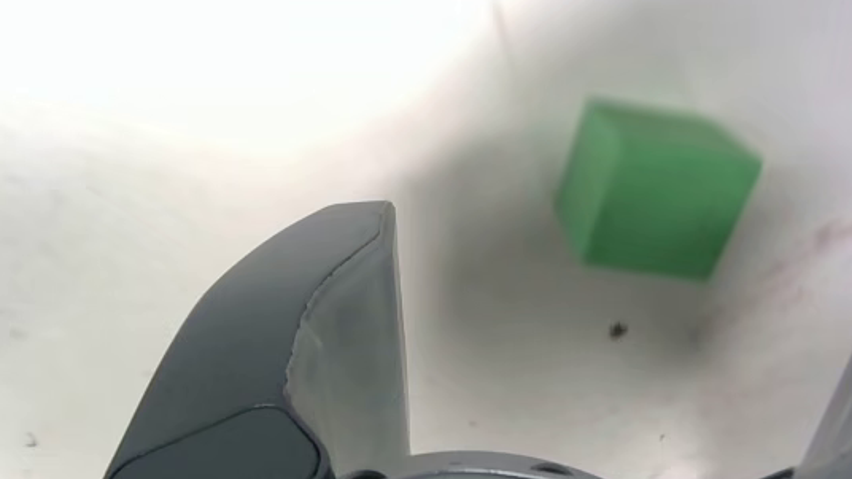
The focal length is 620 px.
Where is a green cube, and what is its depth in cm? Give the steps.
Location: (657, 186)
Opposite edges: (563, 175), (743, 208)
Span in pixels = √((743 − 563)² + (208 − 175)²) = 183 px
Physical span ≈ 5.4 cm
Distance from the camera = focal length × physical span / span in pixels = 620 × 5.4 / 183 = 18.3 cm
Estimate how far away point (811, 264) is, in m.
0.226
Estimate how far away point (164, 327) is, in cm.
24.9
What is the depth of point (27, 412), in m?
0.277
